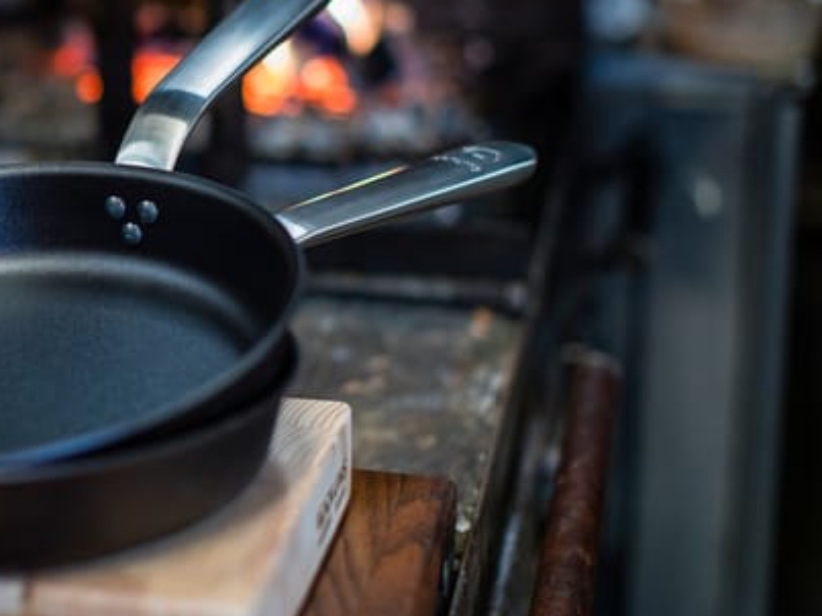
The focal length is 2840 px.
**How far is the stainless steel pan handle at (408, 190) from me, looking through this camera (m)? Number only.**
1.223

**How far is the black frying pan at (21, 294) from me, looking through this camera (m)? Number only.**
1.243

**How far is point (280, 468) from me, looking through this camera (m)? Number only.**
1.151

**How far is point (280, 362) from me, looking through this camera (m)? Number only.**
1.120

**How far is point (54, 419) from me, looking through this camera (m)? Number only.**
1.146

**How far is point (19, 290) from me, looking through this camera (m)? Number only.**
1.247

